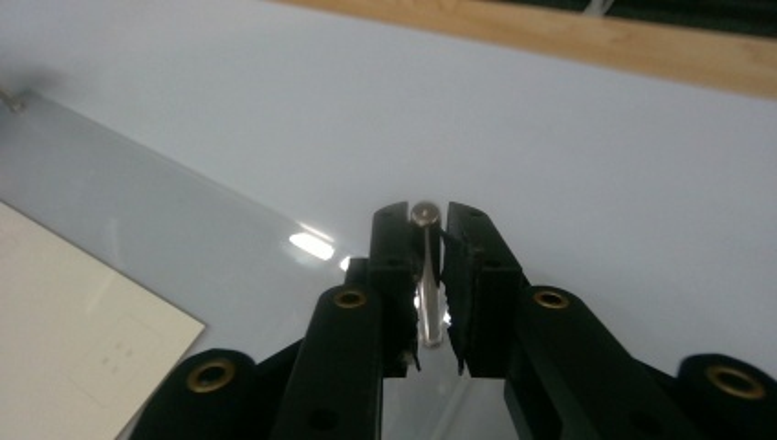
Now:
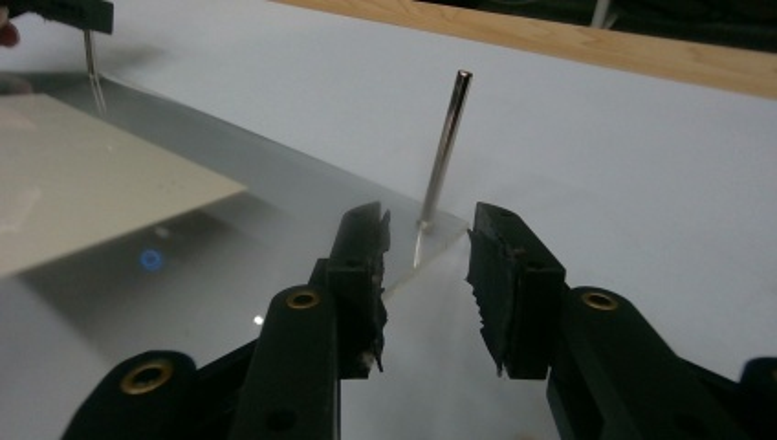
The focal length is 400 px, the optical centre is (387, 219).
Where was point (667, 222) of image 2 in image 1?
[765, 312]
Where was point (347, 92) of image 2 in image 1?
[327, 115]
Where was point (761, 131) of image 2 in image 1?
out of view
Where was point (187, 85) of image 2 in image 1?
[135, 107]
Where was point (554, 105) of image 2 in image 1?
[589, 132]
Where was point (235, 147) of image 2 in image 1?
[188, 194]
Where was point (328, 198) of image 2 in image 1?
[304, 272]
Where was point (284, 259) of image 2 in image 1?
hidden
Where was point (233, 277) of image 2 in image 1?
hidden
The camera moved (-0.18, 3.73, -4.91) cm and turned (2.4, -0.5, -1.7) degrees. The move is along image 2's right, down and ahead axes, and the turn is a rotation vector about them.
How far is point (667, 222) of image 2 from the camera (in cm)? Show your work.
Same point in image 1: (765, 312)
Lens distortion: small
Corrected for the turn = (765, 312) rotated by (-2.4, 0.5, 1.7) degrees = (773, 342)
Disparity in y = 342 − 222 = 120 px
Pixels from centre = 342 − 219 = 123 px
Depth = (focal length × move down − pixels from centre × move ahead) ÷ disparity = (400 × 3.73 − 123 × (-4.91)) ÷ 120 = (1492 − (-603.93)) ÷ 120 = 2095.93 ÷ 120 = 17.5 cm
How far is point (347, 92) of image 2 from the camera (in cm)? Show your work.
Same point in image 1: (327, 115)
Lens distortion: small
Corrected for the turn = (327, 115) rotated by (-2.4, 0.5, 1.7) degrees = (334, 131)
Disparity in y = 131 − 92 = 39 px
Pixels from centre = 131 − 219 = -88 px
Depth = (focal length × move down − pixels from centre × move ahead) ÷ disparity = (400 × 3.73 − (-88) × (-4.91)) ÷ 39 = (1492 − 432.08) ÷ 39 = 1059.92 ÷ 39 = 27.2 cm
